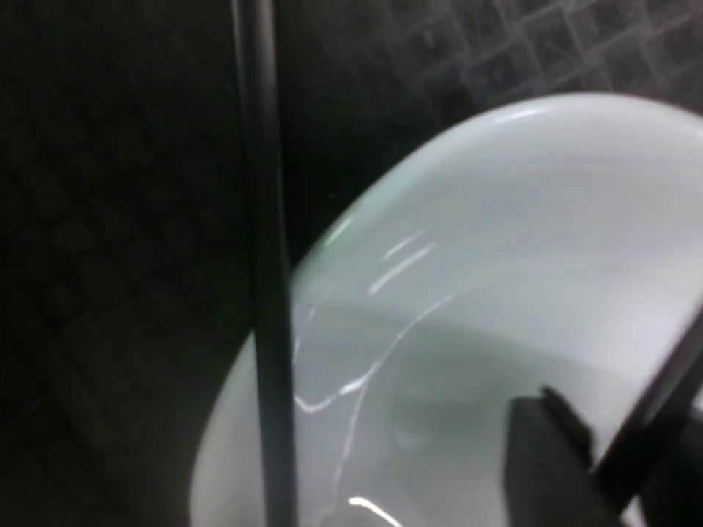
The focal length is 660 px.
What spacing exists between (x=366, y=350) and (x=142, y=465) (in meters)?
0.067

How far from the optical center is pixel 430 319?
0.418 feet

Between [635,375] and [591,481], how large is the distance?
5.2cm

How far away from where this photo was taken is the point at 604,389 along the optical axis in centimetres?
13.2

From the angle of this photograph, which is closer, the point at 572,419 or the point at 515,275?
the point at 572,419

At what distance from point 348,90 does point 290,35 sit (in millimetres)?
15

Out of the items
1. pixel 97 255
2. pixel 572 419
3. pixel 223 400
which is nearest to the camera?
pixel 572 419

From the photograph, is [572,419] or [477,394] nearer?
[572,419]

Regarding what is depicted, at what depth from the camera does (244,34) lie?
13.0 cm

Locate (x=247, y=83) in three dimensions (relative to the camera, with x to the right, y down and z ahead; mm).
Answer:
(-21, -36, 133)

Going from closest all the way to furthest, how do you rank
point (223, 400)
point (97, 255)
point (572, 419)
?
1. point (572, 419)
2. point (223, 400)
3. point (97, 255)

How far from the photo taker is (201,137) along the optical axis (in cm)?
13.7

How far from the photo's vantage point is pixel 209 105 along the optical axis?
13.5 cm

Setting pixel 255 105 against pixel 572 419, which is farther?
pixel 255 105

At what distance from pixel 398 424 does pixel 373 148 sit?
56 millimetres

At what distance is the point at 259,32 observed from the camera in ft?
0.426

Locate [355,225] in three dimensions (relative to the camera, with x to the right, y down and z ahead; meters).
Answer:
(0.001, -0.007, 0.116)

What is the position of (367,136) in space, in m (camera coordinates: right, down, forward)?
(0.003, -0.025, 0.134)

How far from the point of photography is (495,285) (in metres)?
0.126

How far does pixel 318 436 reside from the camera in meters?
0.129

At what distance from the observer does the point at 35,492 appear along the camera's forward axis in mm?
160

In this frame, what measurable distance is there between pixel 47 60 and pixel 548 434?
0.388 feet

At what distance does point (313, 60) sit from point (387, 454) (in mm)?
81
